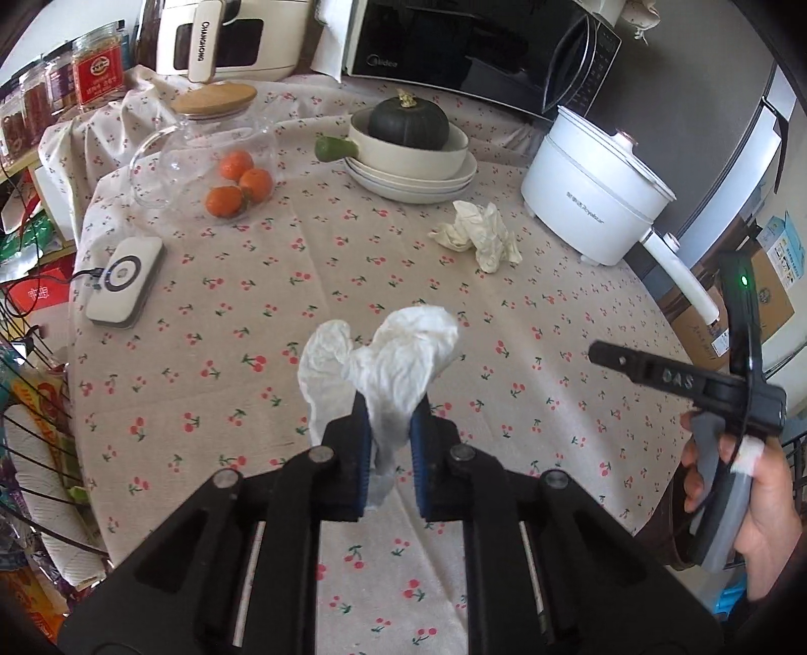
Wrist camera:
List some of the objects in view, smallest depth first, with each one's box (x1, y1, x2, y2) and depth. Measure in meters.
1. orange fruit: [205, 186, 245, 218]; 0.262 m
2. orange fruit: [239, 168, 274, 204]; 0.290 m
3. glass teapot: [129, 82, 277, 219]; 0.292 m
4. orange fruit: [218, 150, 254, 182]; 0.296 m
5. dark green pumpkin: [368, 90, 449, 150]; 0.300 m
6. white electric cooking pot: [522, 107, 719, 325]; 0.324 m
7. white plate: [345, 166, 471, 205]; 0.333 m
8. white plate: [347, 152, 477, 193]; 0.348 m

